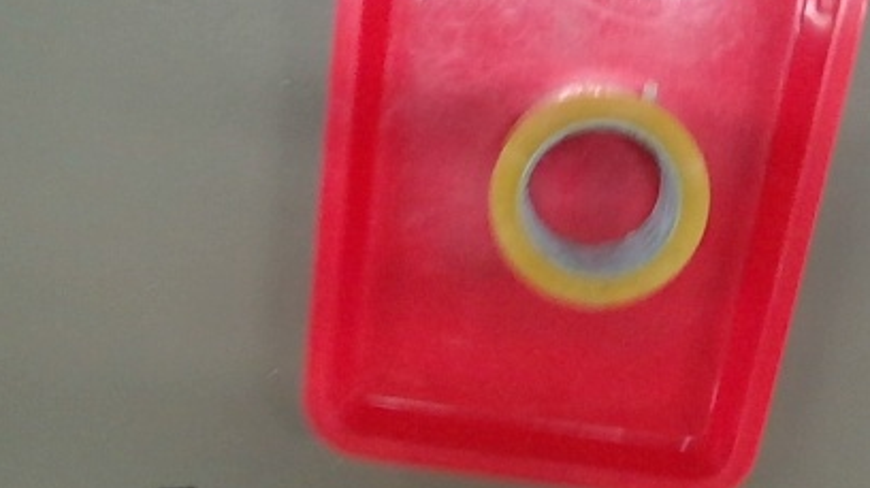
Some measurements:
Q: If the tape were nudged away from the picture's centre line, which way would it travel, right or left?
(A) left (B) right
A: (B) right
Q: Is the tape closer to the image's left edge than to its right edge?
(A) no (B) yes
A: (A) no
